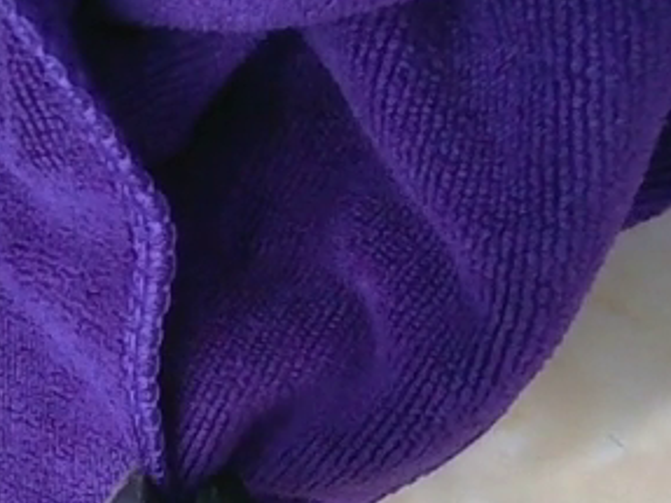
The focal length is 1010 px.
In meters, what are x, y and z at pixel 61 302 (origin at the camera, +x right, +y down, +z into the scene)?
(-0.036, 0.007, 0.131)

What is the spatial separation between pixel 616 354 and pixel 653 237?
0.055 feet

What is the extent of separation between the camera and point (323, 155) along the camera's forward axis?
0.124 metres

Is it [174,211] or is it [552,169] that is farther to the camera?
[174,211]

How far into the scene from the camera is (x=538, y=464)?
149 mm

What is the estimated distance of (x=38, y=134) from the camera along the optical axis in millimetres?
119

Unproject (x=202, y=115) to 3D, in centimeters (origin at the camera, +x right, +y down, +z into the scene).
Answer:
(-1.7, -1.6, 12.5)

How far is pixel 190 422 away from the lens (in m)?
0.124

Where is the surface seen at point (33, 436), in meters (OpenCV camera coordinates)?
(-0.045, 0.027, 0.144)

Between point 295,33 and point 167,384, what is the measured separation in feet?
0.148

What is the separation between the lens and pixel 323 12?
98mm

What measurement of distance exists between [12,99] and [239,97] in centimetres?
2.8

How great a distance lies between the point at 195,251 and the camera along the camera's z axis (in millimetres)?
125

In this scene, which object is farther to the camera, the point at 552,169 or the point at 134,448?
the point at 134,448

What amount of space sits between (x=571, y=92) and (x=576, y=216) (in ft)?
0.042

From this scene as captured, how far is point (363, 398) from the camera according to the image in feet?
0.399

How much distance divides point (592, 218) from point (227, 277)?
0.043 m

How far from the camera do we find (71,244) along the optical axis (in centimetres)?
12.9

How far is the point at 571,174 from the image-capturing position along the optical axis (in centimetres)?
10.5

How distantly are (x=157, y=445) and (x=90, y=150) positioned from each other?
3.8 centimetres
